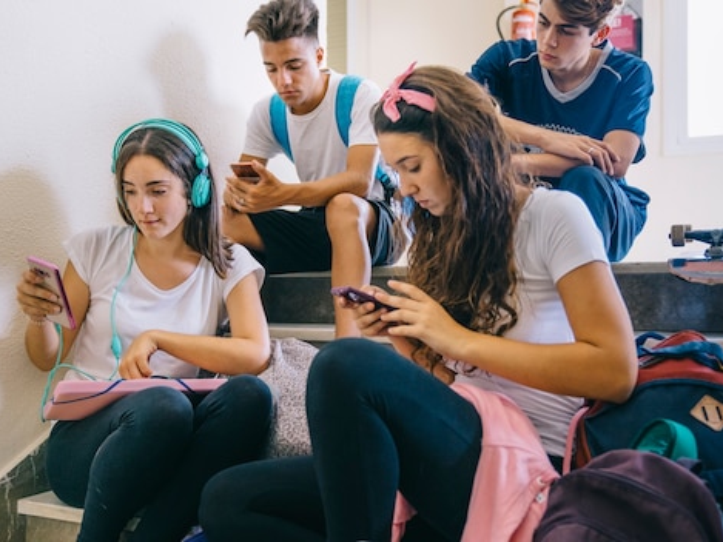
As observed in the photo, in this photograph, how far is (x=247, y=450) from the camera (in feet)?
4.22

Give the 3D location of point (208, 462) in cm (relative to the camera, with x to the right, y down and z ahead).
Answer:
(-26, 33, 124)

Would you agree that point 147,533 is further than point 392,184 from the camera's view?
No

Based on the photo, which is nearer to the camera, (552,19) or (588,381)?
(588,381)

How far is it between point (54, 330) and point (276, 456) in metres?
0.57

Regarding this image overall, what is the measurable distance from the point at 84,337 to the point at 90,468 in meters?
0.36

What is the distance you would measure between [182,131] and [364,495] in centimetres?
97

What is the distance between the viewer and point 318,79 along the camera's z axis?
207 centimetres

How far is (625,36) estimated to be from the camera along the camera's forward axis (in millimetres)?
3732

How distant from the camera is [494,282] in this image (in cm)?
110

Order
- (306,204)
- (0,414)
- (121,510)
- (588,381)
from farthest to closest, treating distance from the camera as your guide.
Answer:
(306,204) > (0,414) > (121,510) > (588,381)

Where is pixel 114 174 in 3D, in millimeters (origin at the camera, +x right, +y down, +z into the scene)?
(-537, -210, 1591)

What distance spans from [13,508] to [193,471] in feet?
1.68

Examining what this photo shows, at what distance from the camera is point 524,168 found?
1291 millimetres

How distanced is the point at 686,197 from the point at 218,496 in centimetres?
335

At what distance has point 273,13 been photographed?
1.96 metres

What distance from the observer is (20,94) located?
1521mm

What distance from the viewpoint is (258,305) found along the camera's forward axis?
1560 millimetres

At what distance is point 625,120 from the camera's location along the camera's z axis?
5.87ft

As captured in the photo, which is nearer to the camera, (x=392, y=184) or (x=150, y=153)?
(x=150, y=153)

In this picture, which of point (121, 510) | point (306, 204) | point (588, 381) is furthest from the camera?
point (306, 204)

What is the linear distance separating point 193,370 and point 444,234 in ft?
2.09

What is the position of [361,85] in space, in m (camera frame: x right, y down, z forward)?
(0.00, -0.53, 2.08)
